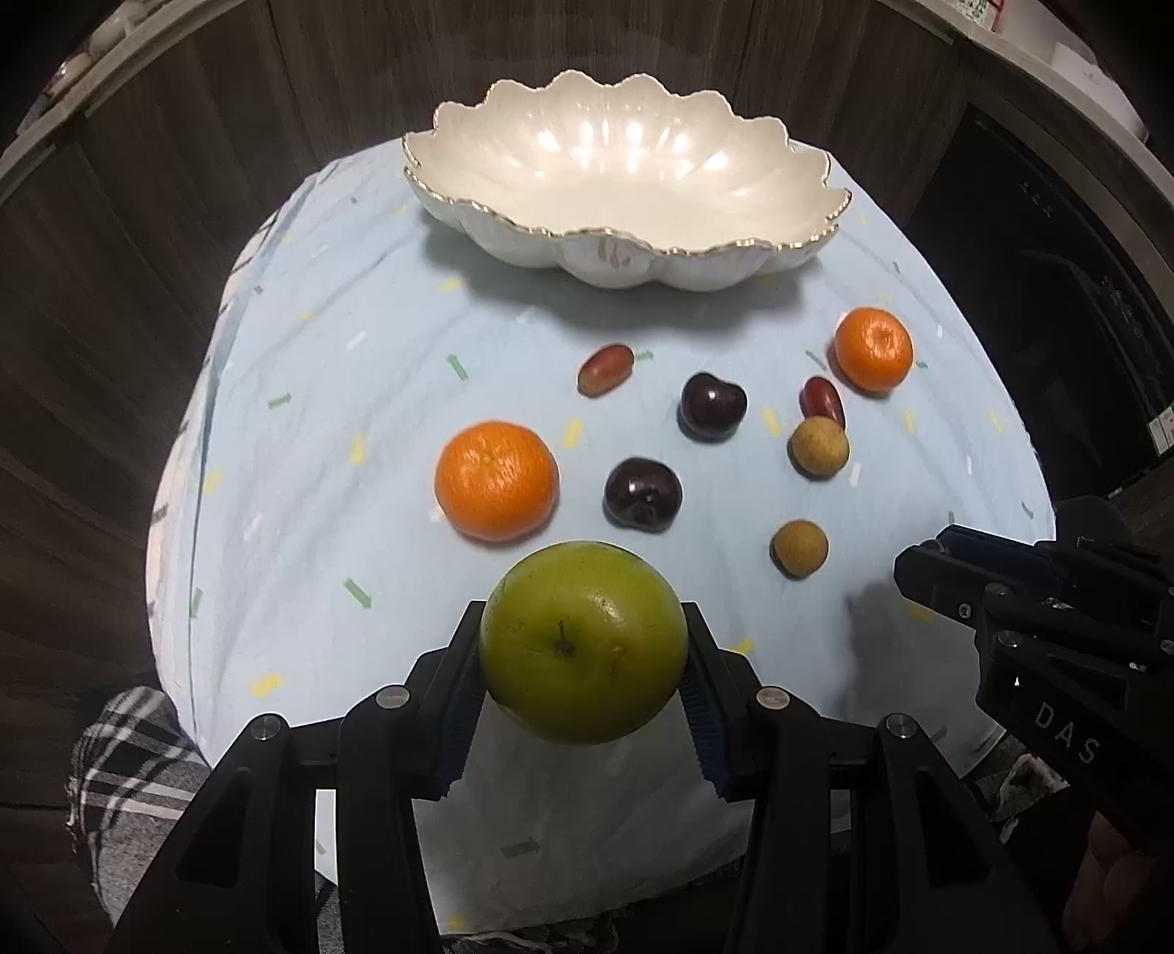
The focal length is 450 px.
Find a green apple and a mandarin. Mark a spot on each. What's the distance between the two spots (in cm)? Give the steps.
Green apple: pixel (585, 634), depth ≈ 8.6 cm
Mandarin: pixel (495, 485), depth ≈ 15.4 cm
Gap in the image plane ≈ 4.4 cm
Depth gap = 15.4 − 8.6 = 6.8 cm
Straight-line distance = √(gap in the image plane² + depth gap²) = √(4.4² + 6.8²) = 8.1 cm
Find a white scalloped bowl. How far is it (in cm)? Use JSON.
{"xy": [629, 183], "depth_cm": 28.0}
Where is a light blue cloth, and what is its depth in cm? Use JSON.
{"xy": [307, 564], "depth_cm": 16.8}
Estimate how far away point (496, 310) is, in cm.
22.6
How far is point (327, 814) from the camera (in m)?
0.127
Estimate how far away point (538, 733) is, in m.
0.088
